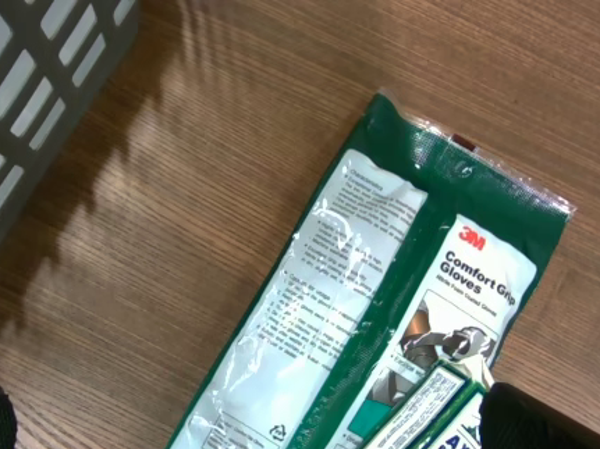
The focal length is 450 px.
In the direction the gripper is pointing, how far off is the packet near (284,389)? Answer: 0.106 meters
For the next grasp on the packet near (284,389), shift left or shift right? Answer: Right
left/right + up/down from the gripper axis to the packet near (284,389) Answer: Right by 0.018 meters, down by 0.093 meters
